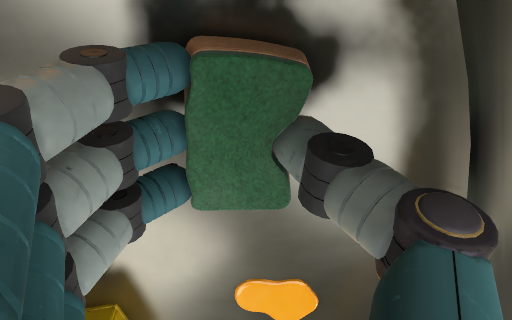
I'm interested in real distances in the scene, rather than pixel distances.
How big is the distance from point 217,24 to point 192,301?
24.9 centimetres

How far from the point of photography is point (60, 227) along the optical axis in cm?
13.5

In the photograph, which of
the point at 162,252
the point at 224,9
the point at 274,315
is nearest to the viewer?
the point at 224,9

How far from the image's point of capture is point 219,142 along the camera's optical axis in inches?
7.55

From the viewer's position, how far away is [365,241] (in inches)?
5.76

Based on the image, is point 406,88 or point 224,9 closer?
point 224,9

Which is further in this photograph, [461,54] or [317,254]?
[317,254]

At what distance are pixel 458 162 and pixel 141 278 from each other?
0.884ft

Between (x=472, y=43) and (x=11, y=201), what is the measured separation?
0.802 feet

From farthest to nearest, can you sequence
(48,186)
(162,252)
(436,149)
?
(162,252)
(436,149)
(48,186)

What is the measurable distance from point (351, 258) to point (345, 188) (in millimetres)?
176

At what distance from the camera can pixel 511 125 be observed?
0.681ft

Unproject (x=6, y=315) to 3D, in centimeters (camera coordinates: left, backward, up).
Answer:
(4.4, -6.3, -2.7)

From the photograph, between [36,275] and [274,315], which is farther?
[274,315]

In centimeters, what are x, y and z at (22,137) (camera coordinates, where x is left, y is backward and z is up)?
(6.5, -10.1, 0.6)

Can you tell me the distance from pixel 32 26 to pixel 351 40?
0.175 m

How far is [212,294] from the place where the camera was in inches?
12.95

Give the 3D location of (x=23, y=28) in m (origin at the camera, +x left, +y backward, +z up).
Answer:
(0.126, -0.196, 0.071)

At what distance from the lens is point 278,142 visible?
19.1 cm

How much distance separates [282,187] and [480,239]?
4.22 inches

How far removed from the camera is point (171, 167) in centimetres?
21.3

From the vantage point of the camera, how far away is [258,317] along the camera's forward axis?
0.351m

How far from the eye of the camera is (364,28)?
20.1 cm
